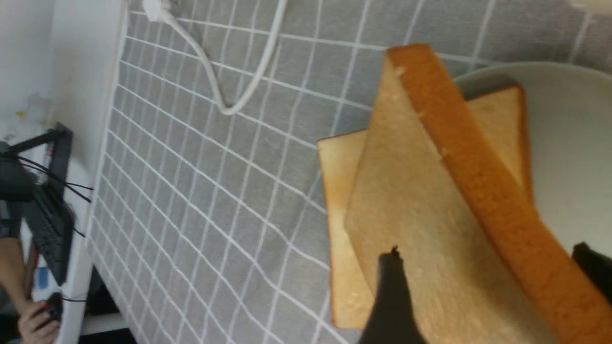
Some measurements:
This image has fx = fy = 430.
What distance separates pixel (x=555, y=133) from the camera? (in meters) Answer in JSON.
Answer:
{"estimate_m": 0.211}
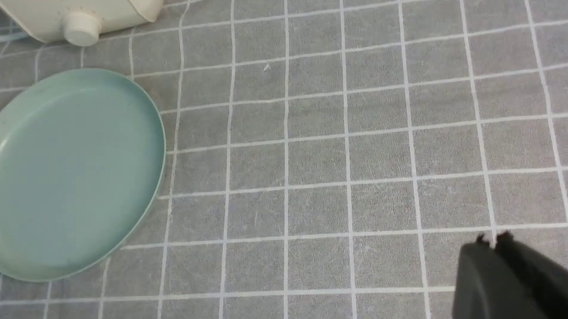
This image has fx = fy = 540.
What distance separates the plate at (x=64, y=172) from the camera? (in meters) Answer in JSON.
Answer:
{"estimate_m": 0.478}
